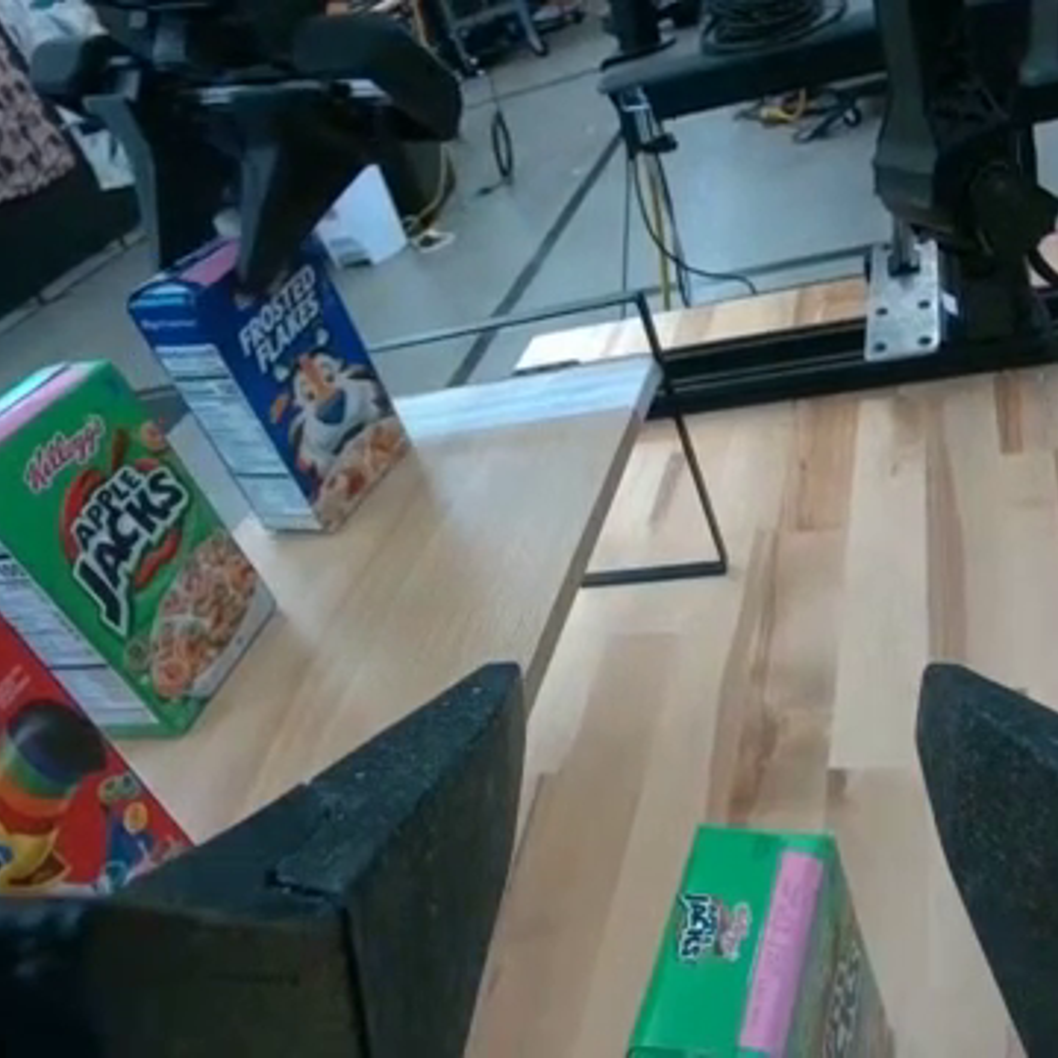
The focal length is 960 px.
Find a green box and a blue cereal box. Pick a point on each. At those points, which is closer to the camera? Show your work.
Green box: pixel (762, 985), depth ~ 23.6 cm
Blue cereal box: pixel (260, 354), depth ~ 39.6 cm
Compare the depths: 23.6 < 39.6
Closer: green box
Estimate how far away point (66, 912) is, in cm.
3.6
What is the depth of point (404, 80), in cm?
34.9
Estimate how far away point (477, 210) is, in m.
4.214
